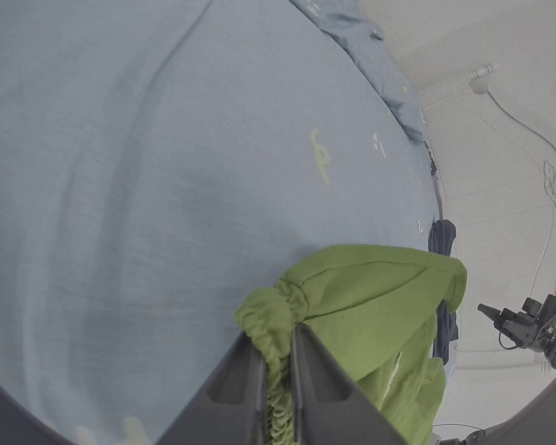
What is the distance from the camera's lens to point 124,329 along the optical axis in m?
0.063

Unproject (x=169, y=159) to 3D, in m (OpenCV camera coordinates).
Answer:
(-0.050, -0.029, 0.089)

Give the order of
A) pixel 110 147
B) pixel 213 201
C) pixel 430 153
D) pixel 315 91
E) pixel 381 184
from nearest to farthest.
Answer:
pixel 110 147 → pixel 213 201 → pixel 315 91 → pixel 381 184 → pixel 430 153

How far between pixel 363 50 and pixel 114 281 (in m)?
0.550

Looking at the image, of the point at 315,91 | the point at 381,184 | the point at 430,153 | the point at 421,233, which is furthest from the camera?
the point at 430,153

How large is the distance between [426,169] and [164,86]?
0.975 meters

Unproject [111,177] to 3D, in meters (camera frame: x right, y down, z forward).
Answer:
(-0.067, -0.017, 0.070)

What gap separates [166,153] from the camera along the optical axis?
88mm

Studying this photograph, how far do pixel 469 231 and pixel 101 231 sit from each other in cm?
108.8

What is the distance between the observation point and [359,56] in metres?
0.358

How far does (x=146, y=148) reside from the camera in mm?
82

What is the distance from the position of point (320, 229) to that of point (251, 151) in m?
0.076

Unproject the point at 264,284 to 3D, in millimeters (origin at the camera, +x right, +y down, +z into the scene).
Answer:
(-7, 33, 113)

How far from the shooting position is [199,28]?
111 mm

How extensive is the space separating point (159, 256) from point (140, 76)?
0.091 meters

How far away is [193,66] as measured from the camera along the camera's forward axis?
0.344ft

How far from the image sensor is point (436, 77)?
0.917 meters

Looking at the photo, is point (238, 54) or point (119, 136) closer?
point (119, 136)

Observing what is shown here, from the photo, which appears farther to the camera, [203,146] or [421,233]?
[421,233]

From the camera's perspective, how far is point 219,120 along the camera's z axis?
0.367ft

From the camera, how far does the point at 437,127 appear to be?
87.4cm

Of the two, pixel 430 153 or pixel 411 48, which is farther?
pixel 411 48

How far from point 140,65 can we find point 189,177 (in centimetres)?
6.9
